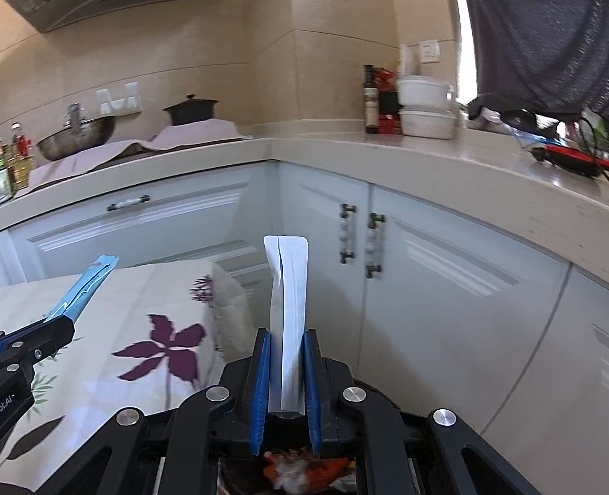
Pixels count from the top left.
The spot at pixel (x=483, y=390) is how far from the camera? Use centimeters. ~32.0 cm
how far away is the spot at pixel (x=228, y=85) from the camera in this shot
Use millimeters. ~1135 mm
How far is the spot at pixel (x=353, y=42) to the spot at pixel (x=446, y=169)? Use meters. ~0.817 m
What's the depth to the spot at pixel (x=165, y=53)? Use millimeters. ~955 mm
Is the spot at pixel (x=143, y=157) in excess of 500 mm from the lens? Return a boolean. true
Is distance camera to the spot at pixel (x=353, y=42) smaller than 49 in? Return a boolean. true
